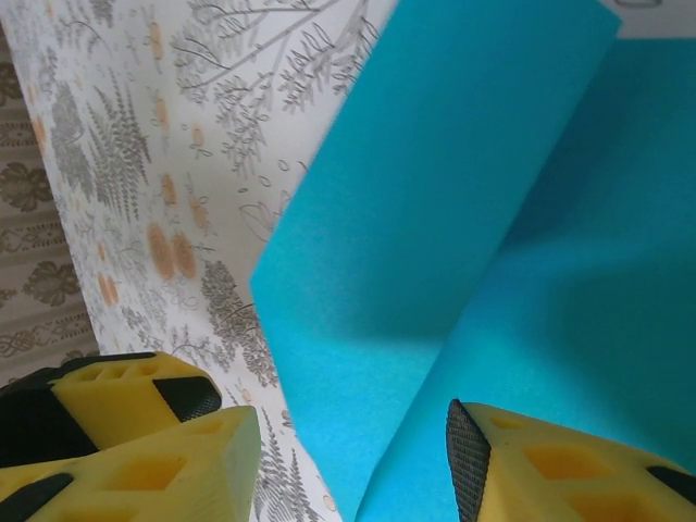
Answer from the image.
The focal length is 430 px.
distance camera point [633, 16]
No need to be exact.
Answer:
about 3 inches
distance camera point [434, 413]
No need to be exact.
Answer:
about 5 inches
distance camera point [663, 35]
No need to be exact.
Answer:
about 3 inches
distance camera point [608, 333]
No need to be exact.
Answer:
about 3 inches
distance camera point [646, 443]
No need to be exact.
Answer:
about 3 inches
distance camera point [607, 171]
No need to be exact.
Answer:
about 3 inches
